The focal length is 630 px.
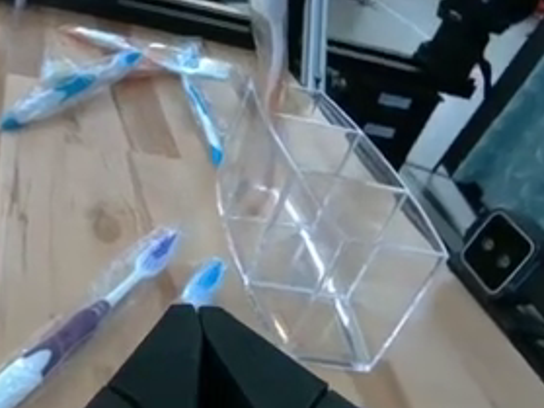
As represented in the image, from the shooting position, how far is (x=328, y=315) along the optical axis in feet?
1.260

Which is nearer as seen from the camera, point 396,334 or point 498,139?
point 396,334

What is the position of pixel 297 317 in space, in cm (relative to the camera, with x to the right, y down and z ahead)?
(1.3, 6.5, 37.1)

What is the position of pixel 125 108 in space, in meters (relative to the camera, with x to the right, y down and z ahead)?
(-0.123, -0.081, 0.523)

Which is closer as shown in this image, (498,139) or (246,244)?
(246,244)

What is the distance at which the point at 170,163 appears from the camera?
18.48 inches

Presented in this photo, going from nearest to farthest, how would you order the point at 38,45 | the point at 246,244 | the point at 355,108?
1. the point at 246,244
2. the point at 38,45
3. the point at 355,108

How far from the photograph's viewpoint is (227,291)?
0.367 m

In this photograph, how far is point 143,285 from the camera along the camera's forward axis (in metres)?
0.344

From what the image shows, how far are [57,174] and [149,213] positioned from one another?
0.220 feet

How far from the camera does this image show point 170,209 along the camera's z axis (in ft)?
1.370

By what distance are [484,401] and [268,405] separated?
1.092 feet

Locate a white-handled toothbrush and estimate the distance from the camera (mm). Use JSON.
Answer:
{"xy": [47, 362], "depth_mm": 269}

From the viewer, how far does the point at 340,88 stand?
0.872 m

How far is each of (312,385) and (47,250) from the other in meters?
0.291

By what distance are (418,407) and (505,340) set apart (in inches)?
4.41

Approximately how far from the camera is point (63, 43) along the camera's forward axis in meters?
0.603

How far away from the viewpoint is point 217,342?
89mm
